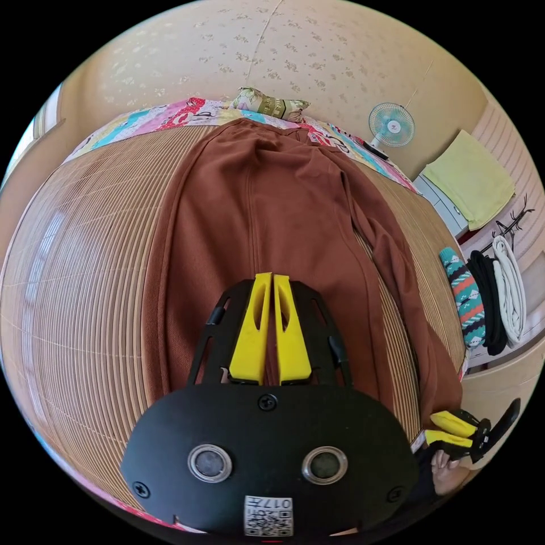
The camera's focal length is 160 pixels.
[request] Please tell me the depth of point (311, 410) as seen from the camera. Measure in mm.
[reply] 43 mm
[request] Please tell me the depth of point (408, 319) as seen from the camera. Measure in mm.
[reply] 189 mm
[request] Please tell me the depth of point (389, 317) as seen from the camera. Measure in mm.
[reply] 192 mm
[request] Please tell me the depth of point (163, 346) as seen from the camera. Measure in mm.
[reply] 106 mm
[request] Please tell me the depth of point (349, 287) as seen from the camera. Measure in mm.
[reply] 184 mm
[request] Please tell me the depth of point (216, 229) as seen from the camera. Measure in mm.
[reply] 172 mm
